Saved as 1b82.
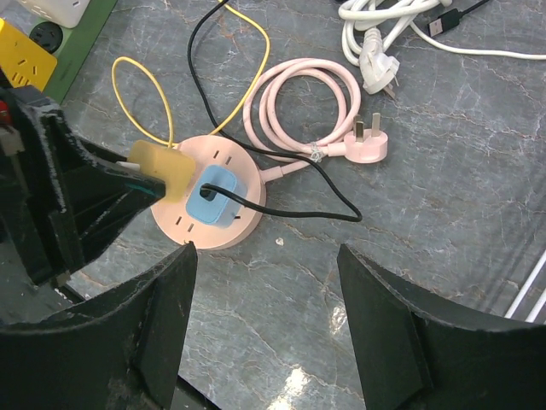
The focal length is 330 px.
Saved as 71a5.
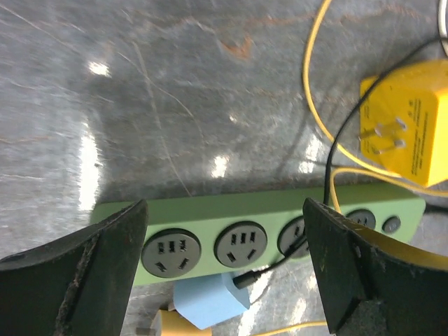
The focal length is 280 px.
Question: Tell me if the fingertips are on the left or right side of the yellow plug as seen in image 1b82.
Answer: right

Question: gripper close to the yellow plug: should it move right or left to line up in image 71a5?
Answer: right

